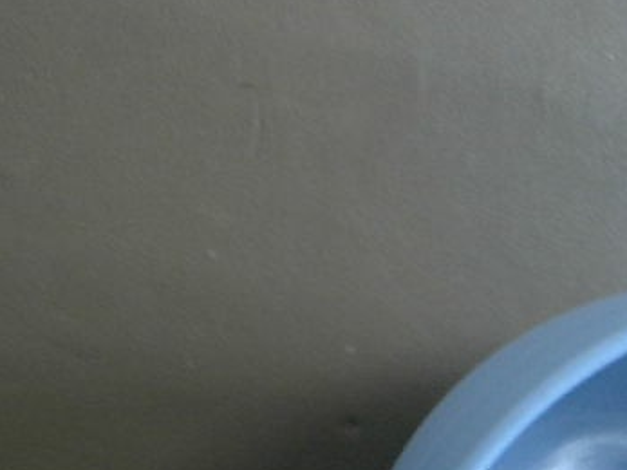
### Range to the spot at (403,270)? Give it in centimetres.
17.9

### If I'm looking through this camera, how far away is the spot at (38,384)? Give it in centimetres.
17.2

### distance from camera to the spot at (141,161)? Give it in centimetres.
16.8

